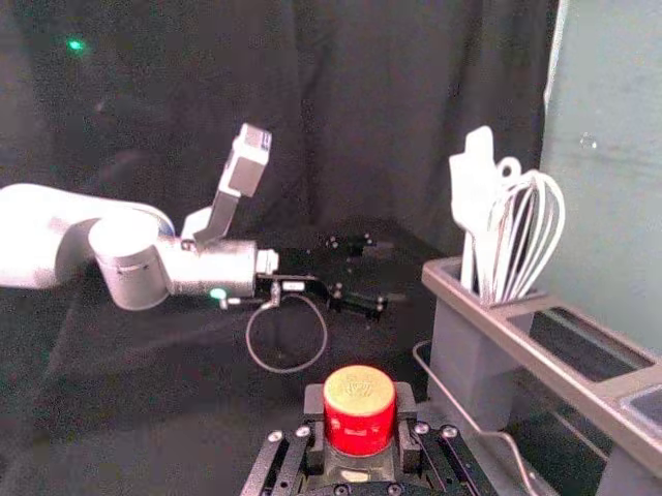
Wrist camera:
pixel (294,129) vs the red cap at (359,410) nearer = the red cap at (359,410)
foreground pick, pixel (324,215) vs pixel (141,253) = pixel (141,253)
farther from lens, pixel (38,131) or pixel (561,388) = pixel (38,131)
